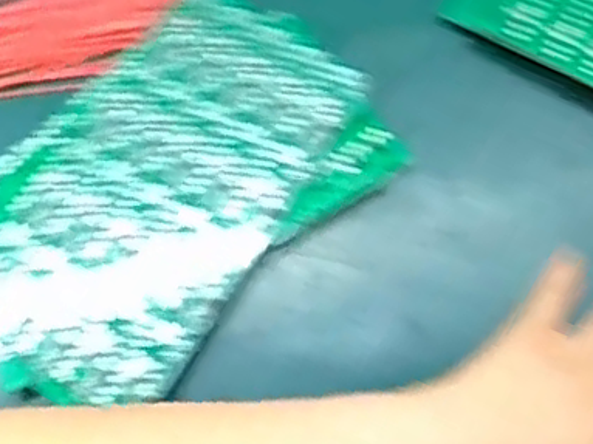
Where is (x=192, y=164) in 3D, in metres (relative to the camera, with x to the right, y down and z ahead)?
(-0.047, -0.026, 0.431)

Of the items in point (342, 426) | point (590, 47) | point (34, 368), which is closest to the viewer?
point (342, 426)

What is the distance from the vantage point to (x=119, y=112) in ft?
1.440

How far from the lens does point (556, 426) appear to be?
37.4 cm

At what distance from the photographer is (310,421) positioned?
0.360 m

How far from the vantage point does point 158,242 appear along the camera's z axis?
0.420m

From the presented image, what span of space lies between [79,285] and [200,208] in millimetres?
62

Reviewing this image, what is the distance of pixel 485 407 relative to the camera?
1.228 feet

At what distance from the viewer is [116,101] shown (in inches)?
17.32

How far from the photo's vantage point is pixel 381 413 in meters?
0.368

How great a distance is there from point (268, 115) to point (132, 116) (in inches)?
2.46

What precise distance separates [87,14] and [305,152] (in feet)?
0.443

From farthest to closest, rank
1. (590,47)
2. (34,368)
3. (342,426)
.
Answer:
(590,47)
(34,368)
(342,426)

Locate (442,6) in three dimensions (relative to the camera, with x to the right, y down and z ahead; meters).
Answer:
(0.073, -0.108, 0.481)

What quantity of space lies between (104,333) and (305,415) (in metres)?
0.101

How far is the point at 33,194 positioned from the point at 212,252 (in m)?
0.085

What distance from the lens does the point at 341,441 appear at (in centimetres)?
36.1

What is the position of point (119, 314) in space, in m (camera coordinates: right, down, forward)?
(-0.075, 0.039, 0.412)

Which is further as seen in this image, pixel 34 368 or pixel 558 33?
pixel 558 33

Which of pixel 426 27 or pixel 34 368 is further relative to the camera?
pixel 426 27

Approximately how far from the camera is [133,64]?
0.448 meters

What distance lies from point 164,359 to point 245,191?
81 millimetres

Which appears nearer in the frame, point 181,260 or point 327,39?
point 181,260
